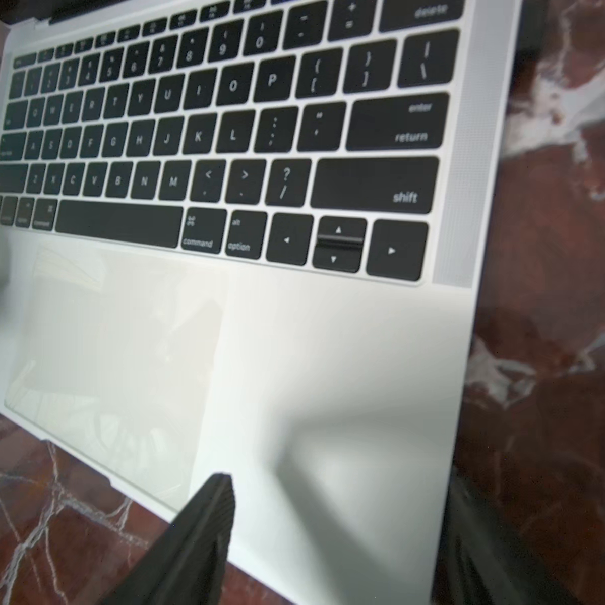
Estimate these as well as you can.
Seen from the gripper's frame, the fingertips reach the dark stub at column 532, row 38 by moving 5.3 cm right, 10.6 cm up and 5.0 cm forward.
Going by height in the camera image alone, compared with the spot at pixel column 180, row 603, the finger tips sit higher.
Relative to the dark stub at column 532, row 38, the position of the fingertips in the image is lower.
